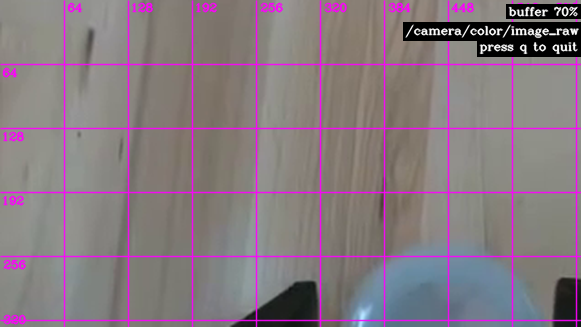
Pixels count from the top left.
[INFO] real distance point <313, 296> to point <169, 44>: 9.5 cm
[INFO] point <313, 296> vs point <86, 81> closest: point <313, 296>
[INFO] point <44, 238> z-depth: 16.6 cm
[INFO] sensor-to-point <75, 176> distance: 16.8 cm
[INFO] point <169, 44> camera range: 17.1 cm
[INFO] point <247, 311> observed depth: 15.1 cm
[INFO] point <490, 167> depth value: 14.7 cm
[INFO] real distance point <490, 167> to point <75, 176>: 11.0 cm
